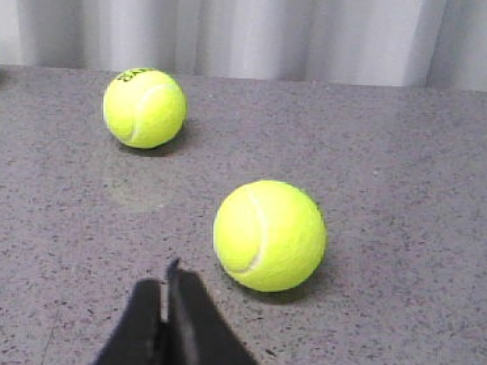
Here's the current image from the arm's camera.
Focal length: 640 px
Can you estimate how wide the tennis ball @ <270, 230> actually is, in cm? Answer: 6.6 cm
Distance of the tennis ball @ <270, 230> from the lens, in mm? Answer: 367 mm
